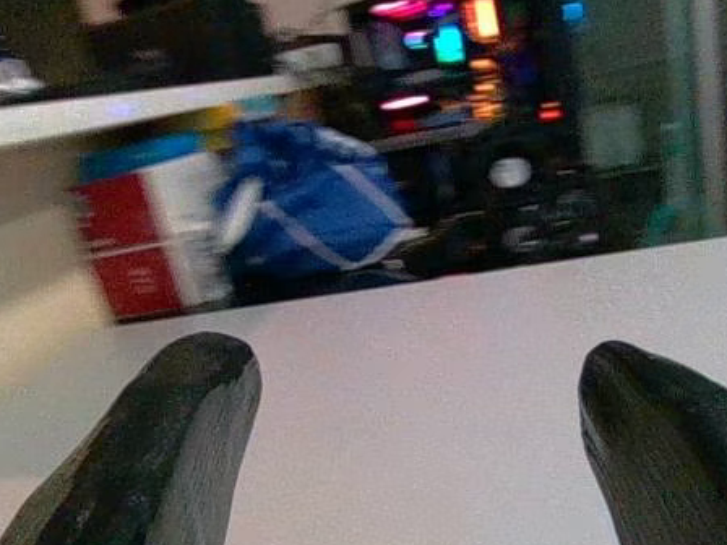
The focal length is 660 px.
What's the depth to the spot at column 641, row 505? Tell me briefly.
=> 8.1 centimetres.
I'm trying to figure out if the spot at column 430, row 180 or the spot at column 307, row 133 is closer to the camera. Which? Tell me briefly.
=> The spot at column 307, row 133, it seems.
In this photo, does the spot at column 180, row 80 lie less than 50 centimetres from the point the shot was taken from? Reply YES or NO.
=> NO.
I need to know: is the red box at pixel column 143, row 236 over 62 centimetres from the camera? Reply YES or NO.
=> YES.
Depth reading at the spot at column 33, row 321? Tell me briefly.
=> Its depth is about 81.6 centimetres.
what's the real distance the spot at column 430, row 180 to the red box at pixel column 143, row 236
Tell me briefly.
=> About 44.4 centimetres.
